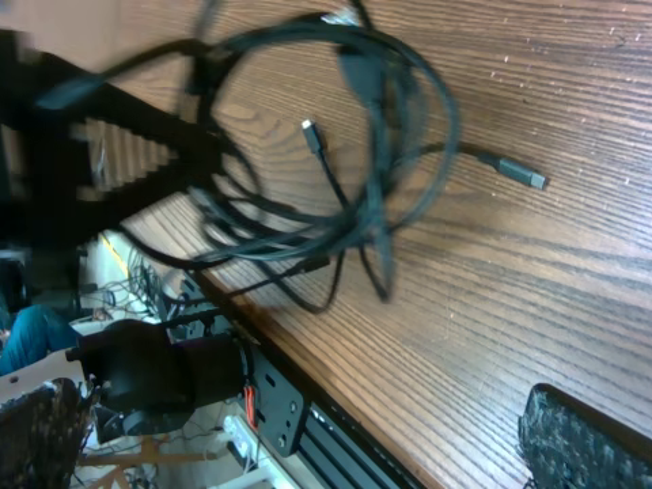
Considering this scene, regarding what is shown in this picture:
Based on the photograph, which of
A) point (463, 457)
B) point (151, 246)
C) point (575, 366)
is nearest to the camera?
point (575, 366)

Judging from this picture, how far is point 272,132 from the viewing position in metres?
0.43

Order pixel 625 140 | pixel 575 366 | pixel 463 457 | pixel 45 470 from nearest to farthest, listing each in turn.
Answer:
pixel 45 470 < pixel 625 140 < pixel 575 366 < pixel 463 457

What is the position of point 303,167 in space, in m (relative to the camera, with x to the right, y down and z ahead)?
(-0.021, -0.070, 0.399)

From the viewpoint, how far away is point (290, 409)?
38.2 cm

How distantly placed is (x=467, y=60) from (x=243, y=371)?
0.33 metres

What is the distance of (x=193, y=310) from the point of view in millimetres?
493

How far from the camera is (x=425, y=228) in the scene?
0.31 metres

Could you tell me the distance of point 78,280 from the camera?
3.52 metres

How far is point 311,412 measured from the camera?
37.2 centimetres

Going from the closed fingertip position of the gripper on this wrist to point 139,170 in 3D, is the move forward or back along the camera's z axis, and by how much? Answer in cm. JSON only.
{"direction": "forward", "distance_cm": 7.1}

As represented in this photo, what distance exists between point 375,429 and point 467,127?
23.5 cm

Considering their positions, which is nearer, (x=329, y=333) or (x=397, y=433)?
(x=397, y=433)

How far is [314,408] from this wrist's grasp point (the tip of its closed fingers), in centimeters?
29.4

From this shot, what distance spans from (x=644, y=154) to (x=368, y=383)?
0.776 ft

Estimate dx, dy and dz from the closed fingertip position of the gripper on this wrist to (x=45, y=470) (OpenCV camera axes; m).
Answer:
(-0.047, 0.006, -0.018)

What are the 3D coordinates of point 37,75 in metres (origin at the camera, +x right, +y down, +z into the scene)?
(-0.089, -0.052, 0.132)

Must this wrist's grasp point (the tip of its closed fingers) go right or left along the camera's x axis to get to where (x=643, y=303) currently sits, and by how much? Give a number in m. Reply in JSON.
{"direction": "right", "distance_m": 0.159}

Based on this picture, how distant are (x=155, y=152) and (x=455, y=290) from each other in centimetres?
20.6

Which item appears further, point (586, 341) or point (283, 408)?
point (283, 408)

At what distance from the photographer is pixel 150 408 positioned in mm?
340

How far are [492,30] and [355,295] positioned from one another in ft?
0.68

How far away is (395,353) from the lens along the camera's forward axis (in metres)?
0.33

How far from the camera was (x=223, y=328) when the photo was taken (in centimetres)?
44.8

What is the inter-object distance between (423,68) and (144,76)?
0.51m

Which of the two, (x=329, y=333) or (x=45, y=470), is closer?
(x=45, y=470)

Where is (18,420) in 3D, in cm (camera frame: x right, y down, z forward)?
(-5.1, 2.9, 7.1)
